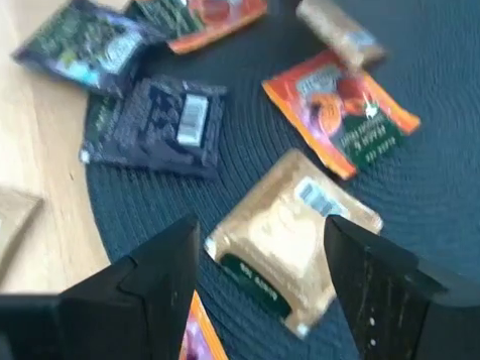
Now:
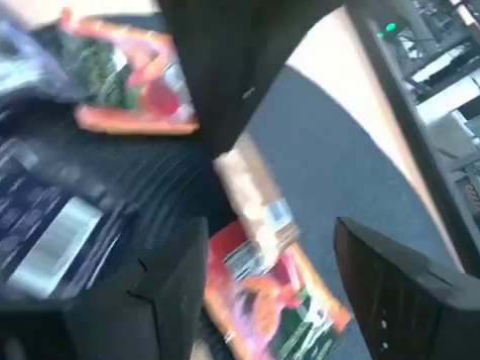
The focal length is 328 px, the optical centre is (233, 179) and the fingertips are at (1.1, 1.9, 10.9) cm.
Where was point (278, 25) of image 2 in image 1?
out of view
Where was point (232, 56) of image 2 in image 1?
out of view
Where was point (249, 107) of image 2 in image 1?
out of view
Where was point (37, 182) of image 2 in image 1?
[167, 94]
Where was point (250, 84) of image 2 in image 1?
out of view
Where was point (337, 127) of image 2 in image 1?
out of view
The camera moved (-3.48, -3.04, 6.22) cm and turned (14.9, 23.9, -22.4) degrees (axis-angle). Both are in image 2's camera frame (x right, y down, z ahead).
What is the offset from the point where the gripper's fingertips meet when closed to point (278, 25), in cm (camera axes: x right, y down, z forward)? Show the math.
In image 1: out of view, so can't triangulate
Estimated depth ≈ 9.9 cm
Right of the camera = (x - centre x) · depth / focal length = (278 - 233) · 9.9 / 328 = 1.4 cm
Down from the camera = (y - centre y) · depth / focal length = (25 - 179) · 9.9 / 328 = -4.6 cm
Offset = (right, down, depth) - fingertips = (1.4, -4.6, 9.9) - (1.1, 1.9, 10.9) = (0.3, -6.5, -1.0) cm
Between the fingers? no
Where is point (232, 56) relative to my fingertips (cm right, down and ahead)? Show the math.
In image 1: out of view, so can't triangulate
Estimated depth ≈ 10.1 cm
Right of the camera = (x - centre x) · depth / focal length = (232 - 233) · 10.1 / 328 = 0.0 cm
Down from the camera = (y - centre y) · depth / focal length = (56 - 179) · 10.1 / 328 = -3.8 cm
Offset = (right, down, depth) - fingertips = (0.0, -3.8, 10.1) - (1.1, 1.9, 10.9) = (-1.1, -5.7, -0.8) cm
Between the fingers? no
